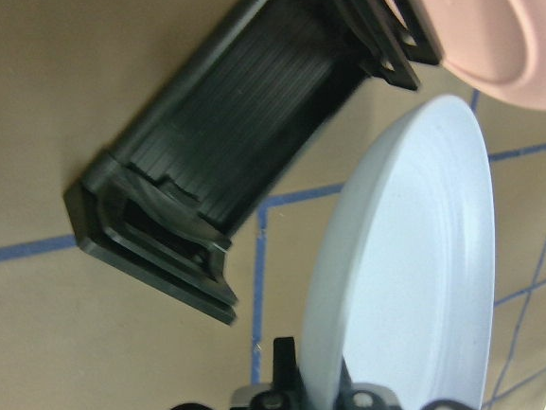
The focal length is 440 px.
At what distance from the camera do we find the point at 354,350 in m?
0.188

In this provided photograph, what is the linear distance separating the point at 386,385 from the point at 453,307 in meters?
0.059

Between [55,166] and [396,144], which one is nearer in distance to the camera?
[396,144]

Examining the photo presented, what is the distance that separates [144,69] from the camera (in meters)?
0.307

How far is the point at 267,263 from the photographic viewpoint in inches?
16.88

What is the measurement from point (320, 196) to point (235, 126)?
0.129 metres

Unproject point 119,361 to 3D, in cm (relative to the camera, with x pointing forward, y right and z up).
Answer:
(38.3, -13.5, -13.7)

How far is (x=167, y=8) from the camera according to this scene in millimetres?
300

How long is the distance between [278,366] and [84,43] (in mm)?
245

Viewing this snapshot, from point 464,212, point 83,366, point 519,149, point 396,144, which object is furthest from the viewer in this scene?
point 519,149

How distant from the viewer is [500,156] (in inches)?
22.15

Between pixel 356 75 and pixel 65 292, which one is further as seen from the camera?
pixel 356 75

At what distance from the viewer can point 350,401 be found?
0.113 metres

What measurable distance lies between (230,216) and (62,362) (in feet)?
0.592

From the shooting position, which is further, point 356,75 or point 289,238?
point 289,238

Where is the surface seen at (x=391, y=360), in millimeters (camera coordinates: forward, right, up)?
(211, 57, -75)

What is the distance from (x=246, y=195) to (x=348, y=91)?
0.411 ft

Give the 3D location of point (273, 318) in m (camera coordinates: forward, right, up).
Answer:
(0.462, 0.000, -0.120)

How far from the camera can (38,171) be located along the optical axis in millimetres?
294

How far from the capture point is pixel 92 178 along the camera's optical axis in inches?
11.54

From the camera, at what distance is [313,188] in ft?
1.391

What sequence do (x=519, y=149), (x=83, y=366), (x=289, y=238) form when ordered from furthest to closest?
1. (x=519, y=149)
2. (x=289, y=238)
3. (x=83, y=366)
